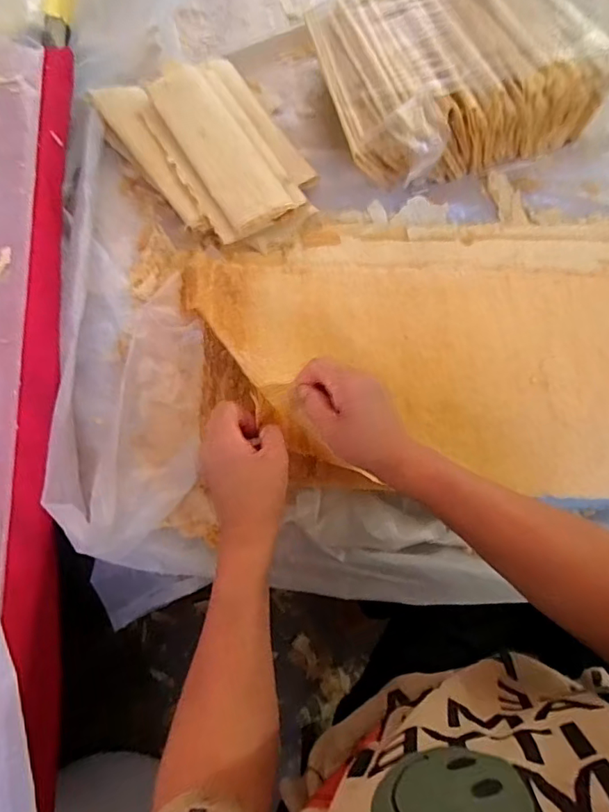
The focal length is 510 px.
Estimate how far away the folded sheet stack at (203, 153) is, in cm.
69.2
